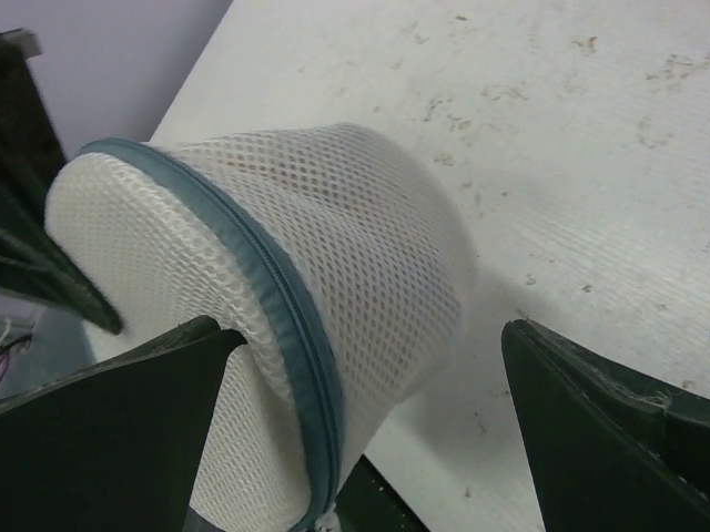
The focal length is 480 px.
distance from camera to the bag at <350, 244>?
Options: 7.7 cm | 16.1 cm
16.1 cm
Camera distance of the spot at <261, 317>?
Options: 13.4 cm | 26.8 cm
13.4 cm
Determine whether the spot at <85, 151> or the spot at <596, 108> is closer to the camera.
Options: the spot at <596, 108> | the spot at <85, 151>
the spot at <85, 151>
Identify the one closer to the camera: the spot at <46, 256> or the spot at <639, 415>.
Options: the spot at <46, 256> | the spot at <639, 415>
the spot at <639, 415>
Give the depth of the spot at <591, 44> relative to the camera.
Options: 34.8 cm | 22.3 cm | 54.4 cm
34.8 cm
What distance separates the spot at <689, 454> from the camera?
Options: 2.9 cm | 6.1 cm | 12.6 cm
6.1 cm
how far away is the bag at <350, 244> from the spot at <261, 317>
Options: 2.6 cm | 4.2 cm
4.2 cm
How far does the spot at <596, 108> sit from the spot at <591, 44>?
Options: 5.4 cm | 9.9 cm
5.4 cm
